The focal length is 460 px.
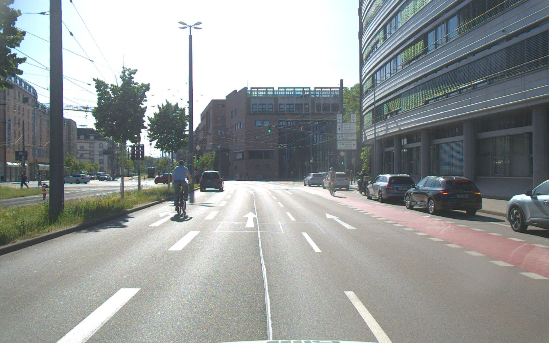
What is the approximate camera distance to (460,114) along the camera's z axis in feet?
89.2

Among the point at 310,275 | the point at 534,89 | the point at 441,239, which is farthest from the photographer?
the point at 534,89

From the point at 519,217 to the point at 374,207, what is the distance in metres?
8.61

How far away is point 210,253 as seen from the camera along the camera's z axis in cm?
868

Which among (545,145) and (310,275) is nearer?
(310,275)

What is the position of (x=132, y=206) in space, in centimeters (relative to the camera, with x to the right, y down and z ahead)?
(-549, 134, 1730)

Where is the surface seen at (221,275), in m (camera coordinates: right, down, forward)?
(-0.86, 1.52, 6.93)

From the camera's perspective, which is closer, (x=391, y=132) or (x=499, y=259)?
(x=499, y=259)

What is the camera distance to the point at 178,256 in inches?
330

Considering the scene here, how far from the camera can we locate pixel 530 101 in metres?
21.4

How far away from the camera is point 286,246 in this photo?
9590 millimetres

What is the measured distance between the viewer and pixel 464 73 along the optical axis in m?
26.9

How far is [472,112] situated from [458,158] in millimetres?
4293

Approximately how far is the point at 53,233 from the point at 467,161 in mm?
23764

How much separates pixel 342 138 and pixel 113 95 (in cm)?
3527

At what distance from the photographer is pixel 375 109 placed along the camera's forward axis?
143ft

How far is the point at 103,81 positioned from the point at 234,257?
14.5m

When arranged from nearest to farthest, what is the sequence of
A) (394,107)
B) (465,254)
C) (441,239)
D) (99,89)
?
(465,254) < (441,239) < (99,89) < (394,107)

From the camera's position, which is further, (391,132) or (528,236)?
(391,132)

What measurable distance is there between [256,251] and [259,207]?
10812 mm

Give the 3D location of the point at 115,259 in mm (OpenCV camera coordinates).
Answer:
(-2836, 1513, 8030)

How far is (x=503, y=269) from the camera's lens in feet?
24.9

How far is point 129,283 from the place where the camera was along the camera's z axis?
6.34 meters
